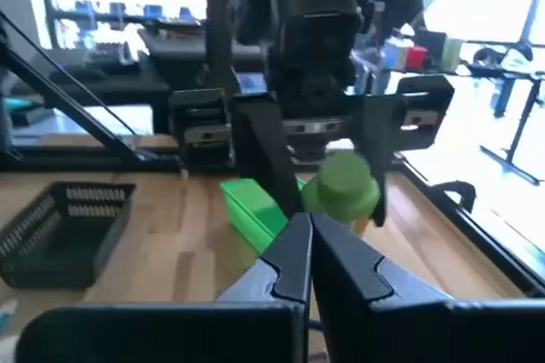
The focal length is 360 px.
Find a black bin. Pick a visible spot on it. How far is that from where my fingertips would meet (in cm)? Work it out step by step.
Where the fingertips would meet: pixel (315, 222), depth ~ 10.9 cm
Black bin: pixel (49, 250), depth ~ 41.9 cm
Ahead = object depth - fingertip depth = 41.9 - 10.9 = 31.0 cm
Right of the fingertips ~ -28.3 cm
Down from the fingertips ~ 8.6 cm
Distance = sqrt(ahead**2 + right**2 + down**2) = sqrt(31.0**2 + (-28.3)**2 + 8.6**2) = 42.8 cm
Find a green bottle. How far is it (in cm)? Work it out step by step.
Pixel: (341, 194)
Edge pixels: (316, 175), (377, 203)
Size in pixels = sqrt((377 - 316)**2 + (203 - 175)**2) = 67 px
Real size ~ 3.0 cm
Depth = focal length * real size / size in pixels = 360 * 3.0 / 67 = 16.1 cm
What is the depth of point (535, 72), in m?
2.511
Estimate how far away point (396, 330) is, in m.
0.047
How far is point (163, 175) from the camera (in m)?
0.615
